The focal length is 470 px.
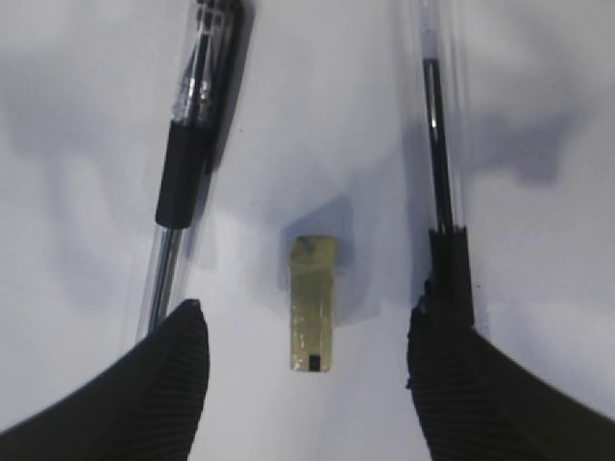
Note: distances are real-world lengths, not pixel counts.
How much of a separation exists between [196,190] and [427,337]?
0.245 feet

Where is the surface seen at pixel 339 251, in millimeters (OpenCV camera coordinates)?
(9, 12, 142)

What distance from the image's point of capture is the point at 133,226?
146mm

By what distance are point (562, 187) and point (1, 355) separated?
19.0 cm

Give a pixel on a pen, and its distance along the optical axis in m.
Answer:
(187, 163), 0.130 m

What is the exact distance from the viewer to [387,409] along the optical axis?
0.157 meters

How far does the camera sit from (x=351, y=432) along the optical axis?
0.162m

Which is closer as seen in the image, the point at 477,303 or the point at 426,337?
the point at 426,337

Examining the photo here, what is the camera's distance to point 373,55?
0.406ft

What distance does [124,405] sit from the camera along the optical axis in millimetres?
73

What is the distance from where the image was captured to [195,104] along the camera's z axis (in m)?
0.126

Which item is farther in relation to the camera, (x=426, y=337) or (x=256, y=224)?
(x=256, y=224)

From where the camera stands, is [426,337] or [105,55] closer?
[426,337]

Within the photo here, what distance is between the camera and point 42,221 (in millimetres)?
148

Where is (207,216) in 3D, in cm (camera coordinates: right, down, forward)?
(-3.1, 0.1, 14.3)

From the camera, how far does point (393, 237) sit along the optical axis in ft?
0.455

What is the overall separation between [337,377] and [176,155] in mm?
88

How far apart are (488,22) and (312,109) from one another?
0.049 metres
